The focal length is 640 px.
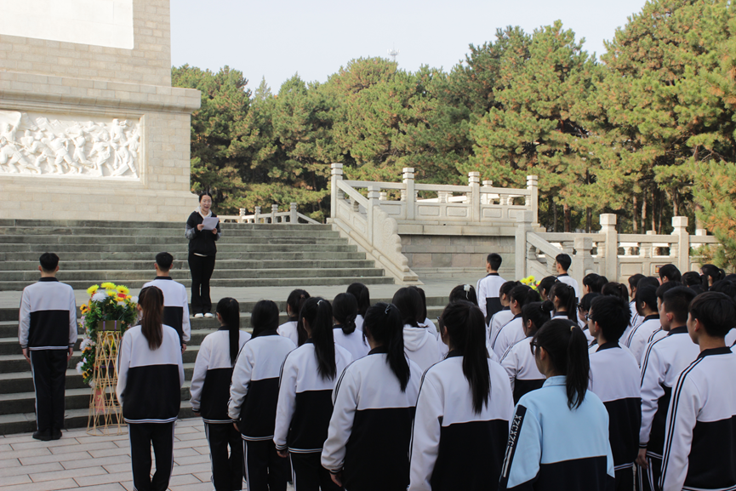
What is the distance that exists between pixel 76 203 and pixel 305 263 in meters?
5.50

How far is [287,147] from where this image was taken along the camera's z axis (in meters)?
33.1

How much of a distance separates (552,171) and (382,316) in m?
22.9

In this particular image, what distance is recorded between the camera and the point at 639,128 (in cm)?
1894

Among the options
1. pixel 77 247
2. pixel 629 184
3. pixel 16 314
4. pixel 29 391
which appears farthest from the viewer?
pixel 629 184

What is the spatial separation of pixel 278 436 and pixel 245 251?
33.9 ft

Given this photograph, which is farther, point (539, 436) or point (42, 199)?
point (42, 199)

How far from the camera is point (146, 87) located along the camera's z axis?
605 inches

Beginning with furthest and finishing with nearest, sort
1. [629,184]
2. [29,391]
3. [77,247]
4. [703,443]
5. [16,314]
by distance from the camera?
[629,184], [77,247], [16,314], [29,391], [703,443]

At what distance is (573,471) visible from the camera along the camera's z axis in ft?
7.31

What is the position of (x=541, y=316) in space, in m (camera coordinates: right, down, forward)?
(0.98, 0.40, 3.61)

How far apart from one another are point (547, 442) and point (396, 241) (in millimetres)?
10859

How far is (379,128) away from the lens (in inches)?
1234

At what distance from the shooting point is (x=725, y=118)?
17.0 meters

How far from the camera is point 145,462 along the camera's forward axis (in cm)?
386

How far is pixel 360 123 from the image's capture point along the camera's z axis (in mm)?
32531

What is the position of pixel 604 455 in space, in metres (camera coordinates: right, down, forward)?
(0.85, 0.76, 2.31)

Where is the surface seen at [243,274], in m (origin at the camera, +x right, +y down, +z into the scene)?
(-2.36, 0.55, 12.17)

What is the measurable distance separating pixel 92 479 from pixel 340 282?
329 inches

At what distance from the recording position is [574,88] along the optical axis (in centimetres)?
2309

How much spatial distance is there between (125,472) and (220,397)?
127 centimetres

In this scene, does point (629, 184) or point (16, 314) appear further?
point (629, 184)

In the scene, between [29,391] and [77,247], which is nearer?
[29,391]
